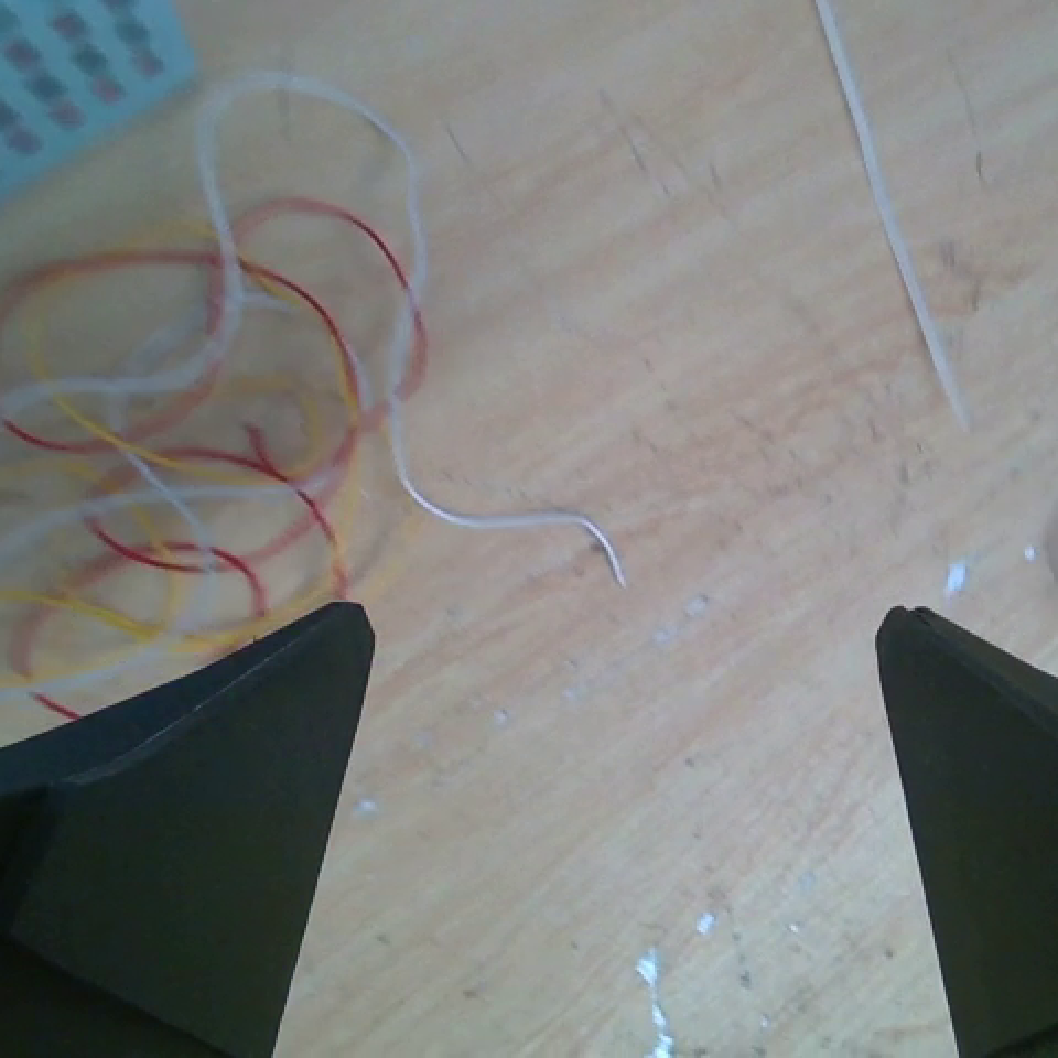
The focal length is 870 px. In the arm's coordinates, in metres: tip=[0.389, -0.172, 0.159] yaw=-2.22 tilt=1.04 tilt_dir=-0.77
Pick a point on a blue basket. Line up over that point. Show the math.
Blue basket: at (42, 89)
Going straight down, the gripper lands at: (510, 649)
Gap right in the picture: about -0.140 m
Gap up in the picture: about 0.156 m
Picture right, in the arm's axes = (cos(yaw), sin(yaw)) = (cos(-2.22), sin(-2.22)) = (-0.605, -0.797)
Picture up, in the arm's axes = (-sin(yaw), cos(yaw)) = (0.797, -0.605)
Move = gap right * picture right + gap up * picture up = -0.140 * (-0.605, -0.797) + 0.156 * (0.797, -0.605) = (0.209, 0.017) m
Goal = tip + move = (0.389, -0.172) + (0.209, 0.017) = (0.598, -0.155) m
Length of the move = sqrt(0.209^2 + 0.017^2) = 0.210 m
Lined up before the move (within 0.02 m)? 0.210 >= 0.02, so no
